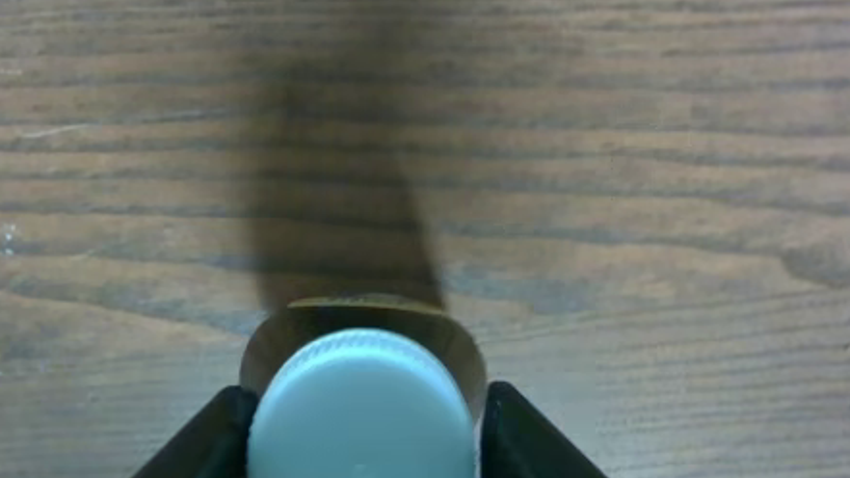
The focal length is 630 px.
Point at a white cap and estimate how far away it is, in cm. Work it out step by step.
Position in the image: (359, 448)
Opposite edges: (251, 435), (473, 435)
Size in pixels = 473 - 251 = 222 px
Physical size ≈ 2.8 cm
Distance = focal length * physical size / size in pixels = 630 * 2.8 / 222 = 7.9 cm
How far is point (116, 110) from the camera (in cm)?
19.7
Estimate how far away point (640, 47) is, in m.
0.197
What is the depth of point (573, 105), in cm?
19.5
